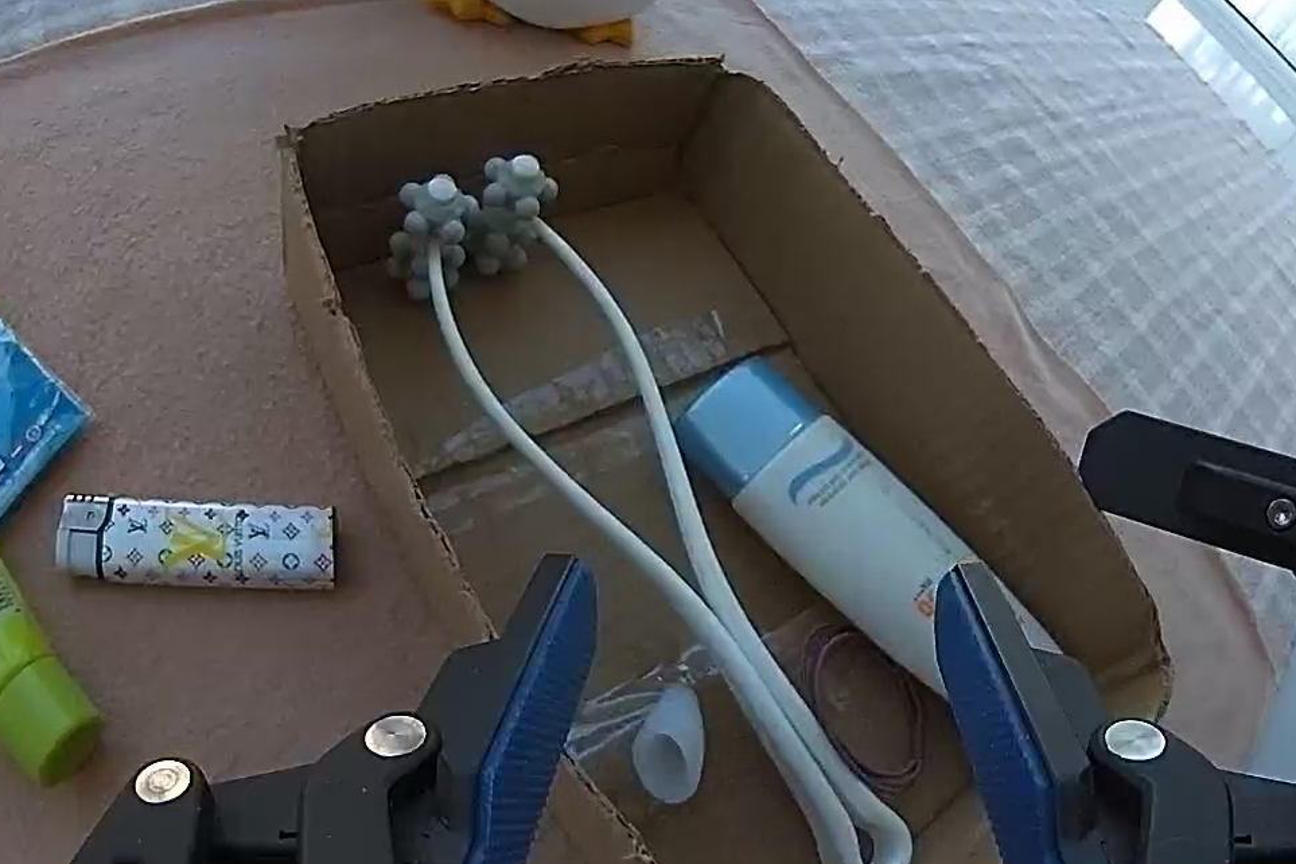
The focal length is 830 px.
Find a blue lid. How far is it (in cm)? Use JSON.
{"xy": [743, 419], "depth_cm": 24.7}
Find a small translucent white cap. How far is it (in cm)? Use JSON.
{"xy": [668, 742], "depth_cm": 19.4}
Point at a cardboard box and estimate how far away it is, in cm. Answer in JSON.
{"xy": [720, 225], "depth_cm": 31.7}
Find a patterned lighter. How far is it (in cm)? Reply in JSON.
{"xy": [129, 541], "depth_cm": 16.3}
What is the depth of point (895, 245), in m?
0.269
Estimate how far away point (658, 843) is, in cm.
18.8
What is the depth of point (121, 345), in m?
0.197
